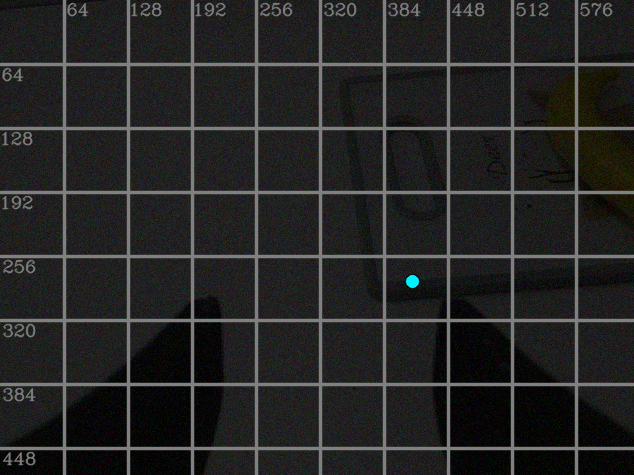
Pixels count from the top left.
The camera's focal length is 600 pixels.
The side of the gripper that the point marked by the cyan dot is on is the right.
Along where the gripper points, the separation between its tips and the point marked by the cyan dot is 25 cm.
